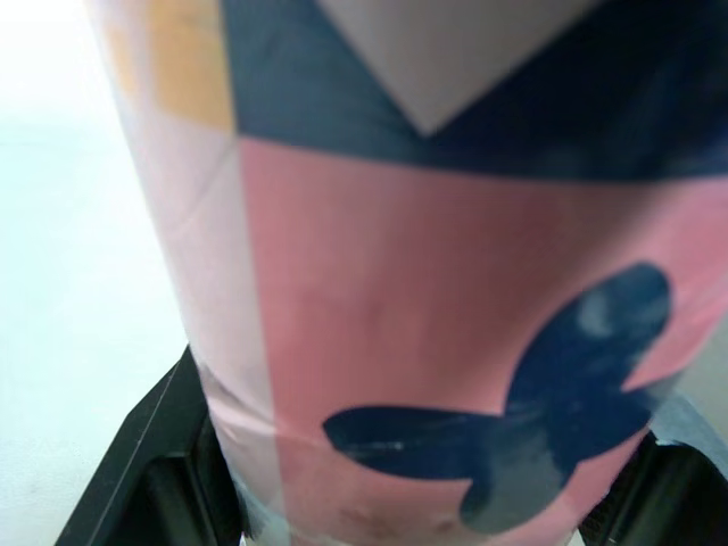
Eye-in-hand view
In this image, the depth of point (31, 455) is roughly 10.5 centimeters.
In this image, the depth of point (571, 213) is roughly 4.7 centimeters.
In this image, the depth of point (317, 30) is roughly 4.0 centimeters.
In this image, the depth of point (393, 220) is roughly 4.5 centimeters.
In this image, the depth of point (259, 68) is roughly 4.2 centimeters.
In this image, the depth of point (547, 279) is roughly 5.0 centimeters.
